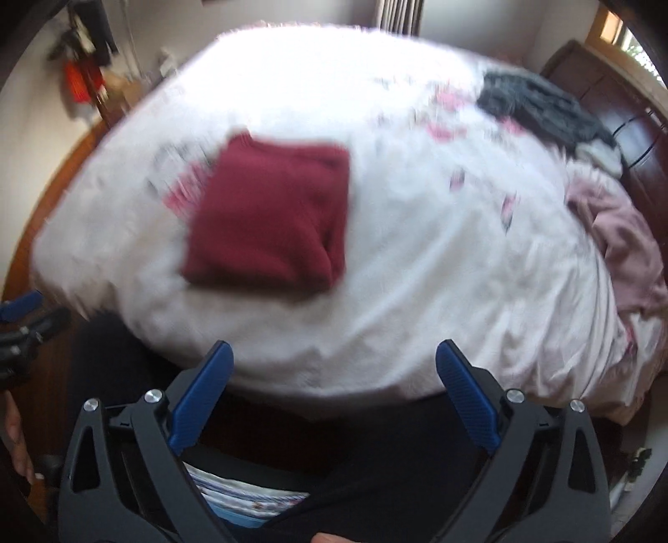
Operator: Give me the range from the camera to the surface at (506, 371). Use centimetres. No need to be exact. Tell me briefly.
Robot: Roughly 31 centimetres.
Operator: What's the distance from my viewpoint to the surface at (145, 156) in centimetres? No need to be exact. Tell me briefly.
Robot: 46 centimetres or so.
Operator: What's the distance to the surface at (175, 272) from the camera position in centimetres? No need to be exact. Tell me briefly.
Robot: Approximately 34 centimetres.
Operator: Out of the surface at (536, 242) and the surface at (201, 329), which is closer in? Tell me briefly.
Robot: The surface at (201, 329) is nearer.
Operator: Checking: how far is the surface at (451, 190) from my camera right now in centimetres? No need to be exact. Tell me briefly.
Robot: The depth is 45 centimetres.
Operator: depth of the surface at (428, 315)
Use centimetres. No need to be exact. Tell me briefly.
Robot: Estimated at 34 centimetres.
